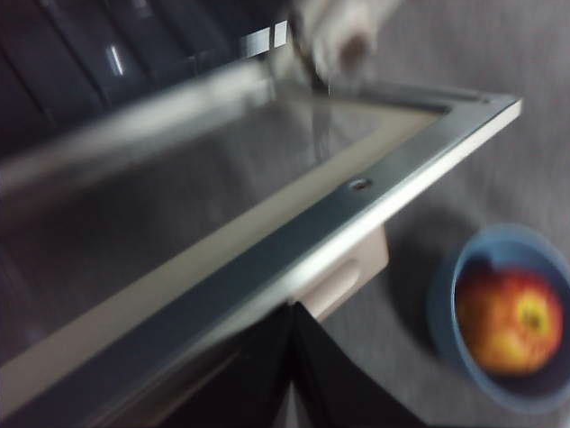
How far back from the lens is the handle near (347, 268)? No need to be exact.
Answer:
0.16 metres
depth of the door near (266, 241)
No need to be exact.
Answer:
0.12 metres
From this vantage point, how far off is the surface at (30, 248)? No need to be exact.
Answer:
0.24 metres
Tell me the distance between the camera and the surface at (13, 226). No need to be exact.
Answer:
0.24 metres
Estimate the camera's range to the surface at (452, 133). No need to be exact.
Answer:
0.15 metres
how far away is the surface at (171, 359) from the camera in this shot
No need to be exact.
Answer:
0.10 metres
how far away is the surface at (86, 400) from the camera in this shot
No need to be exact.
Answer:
0.09 metres
